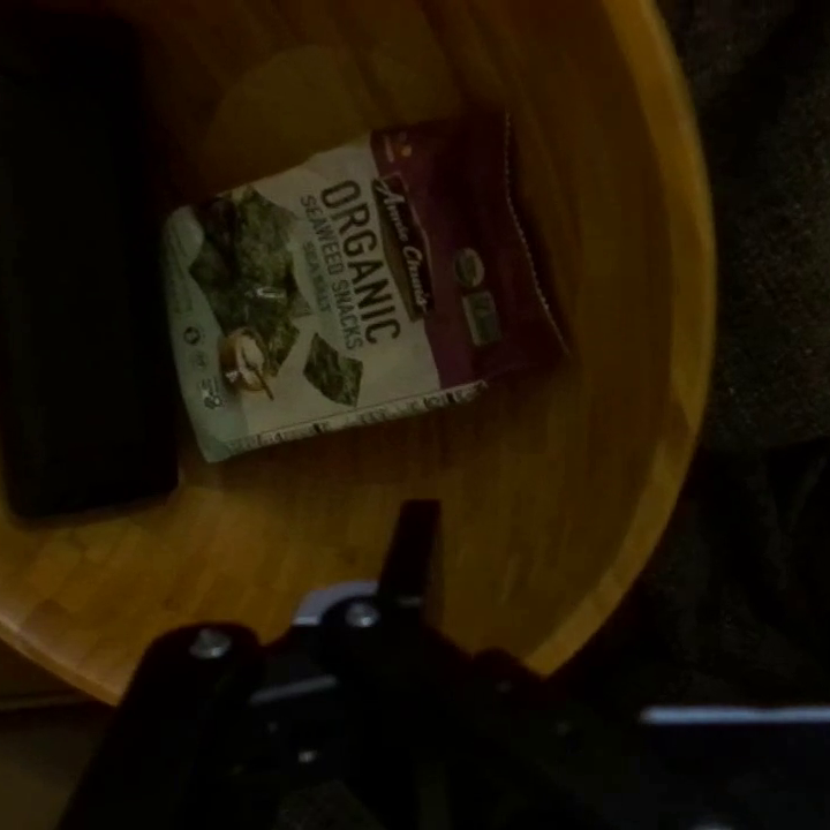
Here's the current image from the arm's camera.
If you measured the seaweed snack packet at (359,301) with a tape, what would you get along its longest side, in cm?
around 12.6 centimeters
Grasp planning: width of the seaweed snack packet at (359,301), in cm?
around 8.8 centimeters
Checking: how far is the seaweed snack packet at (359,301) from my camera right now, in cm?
around 27.9 centimeters
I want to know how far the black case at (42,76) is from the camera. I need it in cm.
around 24.8 centimeters
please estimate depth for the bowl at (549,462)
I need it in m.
around 0.275 meters
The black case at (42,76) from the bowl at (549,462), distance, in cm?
around 19.0 centimeters
